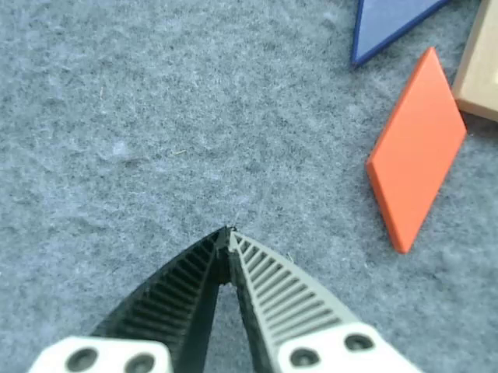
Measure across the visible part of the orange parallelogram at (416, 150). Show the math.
True size ≈ 2.6 cm
Opposite edges: (382, 133), (449, 166)
Size in pixels = √((449 - 382)² + (166 - 133)²) = 75 px
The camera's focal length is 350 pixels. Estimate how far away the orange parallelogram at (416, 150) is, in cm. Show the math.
Depth = focal length × true size / size in pixels = 350 × 2.6 / 75 = 12.1 cm
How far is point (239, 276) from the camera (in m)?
0.11
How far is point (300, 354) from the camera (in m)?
0.07
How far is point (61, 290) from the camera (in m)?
0.14
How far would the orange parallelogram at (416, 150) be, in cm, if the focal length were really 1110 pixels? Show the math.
Depth = focal length × true size / size in pixels = 1110 × 2.6 / 75 = 38.5 cm
